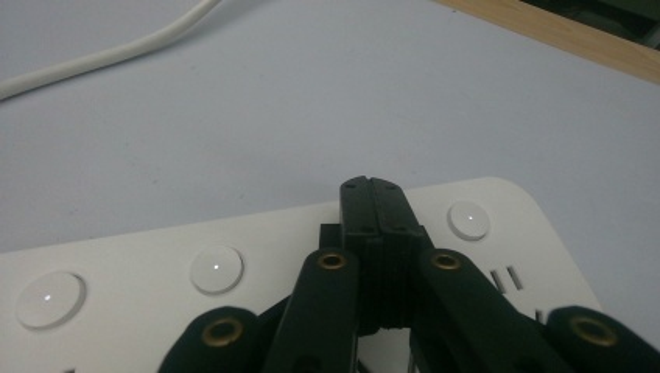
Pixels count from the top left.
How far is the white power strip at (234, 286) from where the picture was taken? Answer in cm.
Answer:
about 9.8 centimetres
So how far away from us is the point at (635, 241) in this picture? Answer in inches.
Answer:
about 6.3 inches
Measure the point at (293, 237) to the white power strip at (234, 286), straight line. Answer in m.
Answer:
about 0.023 metres
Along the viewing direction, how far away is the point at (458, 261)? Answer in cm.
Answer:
about 7.0 centimetres
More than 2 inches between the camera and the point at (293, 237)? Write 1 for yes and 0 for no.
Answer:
1
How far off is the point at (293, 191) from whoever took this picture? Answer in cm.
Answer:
about 15.2 centimetres
